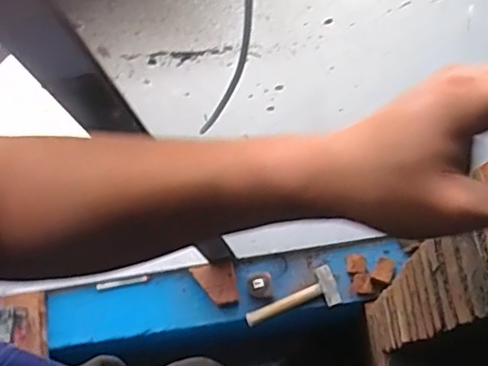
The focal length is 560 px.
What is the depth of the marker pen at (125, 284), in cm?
147.3
